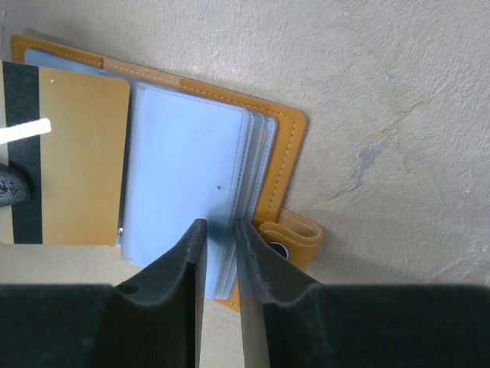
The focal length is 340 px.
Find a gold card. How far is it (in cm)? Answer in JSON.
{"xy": [58, 108], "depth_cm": 14.2}
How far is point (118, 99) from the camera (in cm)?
14.5
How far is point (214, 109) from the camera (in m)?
0.135
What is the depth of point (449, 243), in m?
0.124
